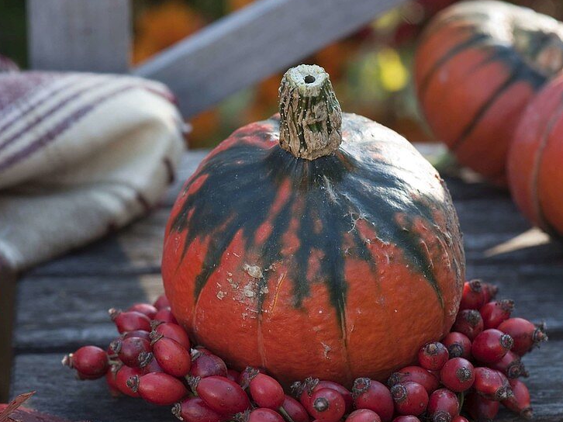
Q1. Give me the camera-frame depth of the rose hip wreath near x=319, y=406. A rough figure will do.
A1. 65 cm

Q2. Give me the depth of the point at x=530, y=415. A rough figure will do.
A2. 71 cm

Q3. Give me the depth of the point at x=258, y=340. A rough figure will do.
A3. 69 cm

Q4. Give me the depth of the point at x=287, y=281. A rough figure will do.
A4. 67 cm

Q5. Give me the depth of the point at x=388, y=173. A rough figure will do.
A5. 70 cm

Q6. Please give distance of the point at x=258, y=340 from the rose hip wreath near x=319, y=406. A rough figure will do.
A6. 6 cm

